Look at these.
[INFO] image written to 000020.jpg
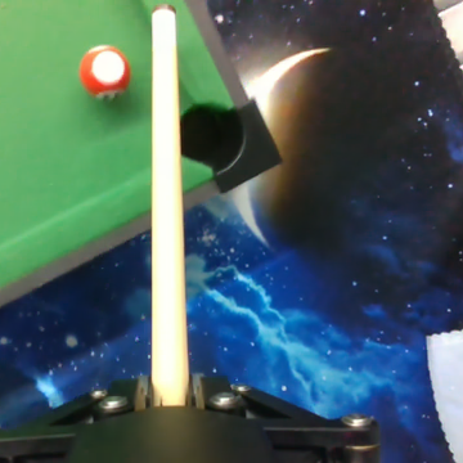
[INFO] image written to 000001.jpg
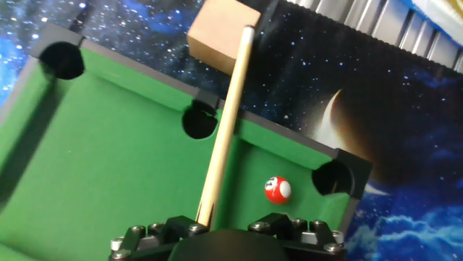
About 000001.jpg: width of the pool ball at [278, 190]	24 millimetres
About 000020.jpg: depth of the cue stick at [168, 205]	187 millimetres
